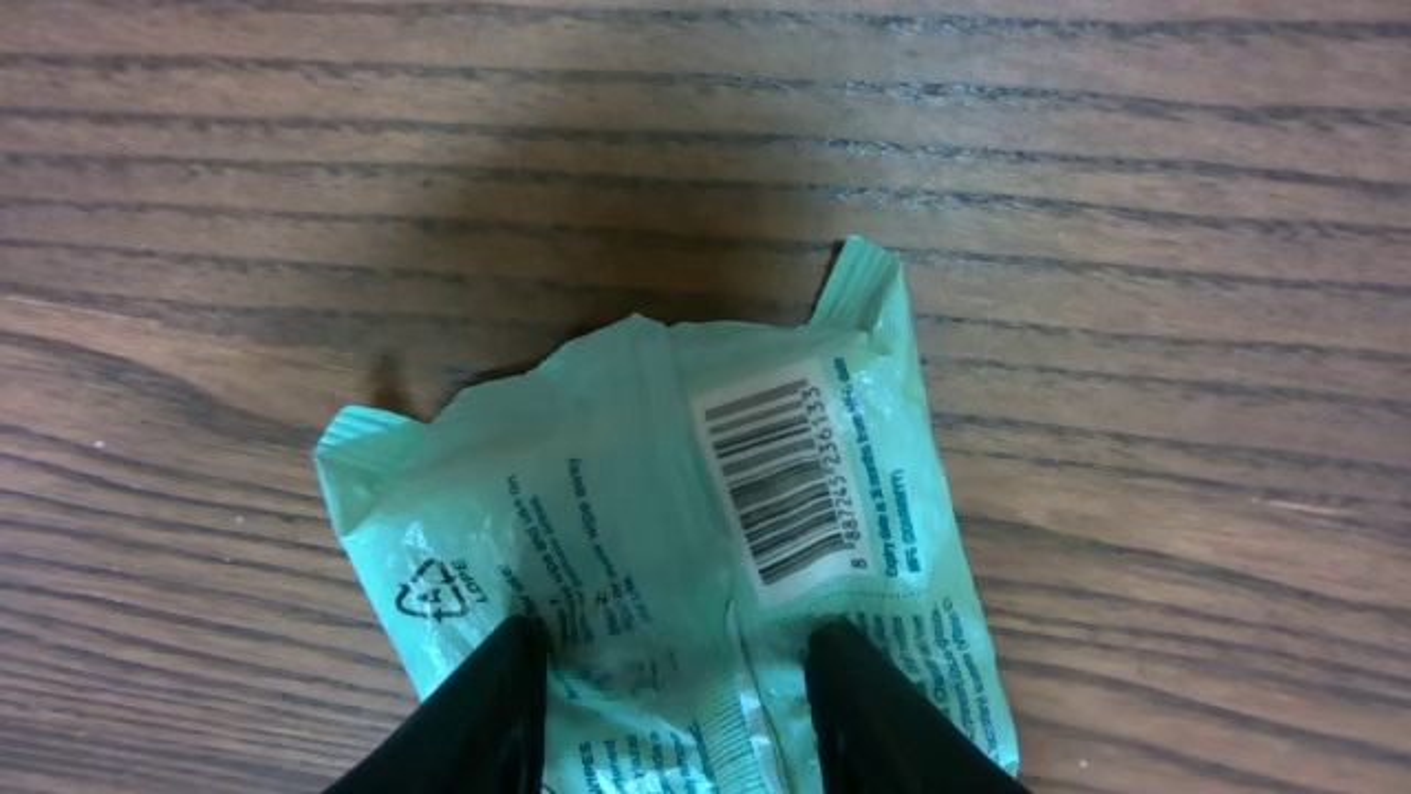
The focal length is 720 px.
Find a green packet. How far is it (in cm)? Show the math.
Position in the image: (673, 495)
Edge pixels: (391, 638), (948, 502)
Apparent size = √((948 − 391)² + (638 − 502)²) = 573 px
Actual size ≈ 7.6 cm
Depth = focal length × actual size ÷ apparent size = 720 × 7.6 ÷ 573 = 9.5 cm
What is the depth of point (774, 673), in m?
0.090
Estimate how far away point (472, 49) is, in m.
0.095
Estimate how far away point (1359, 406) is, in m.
0.101
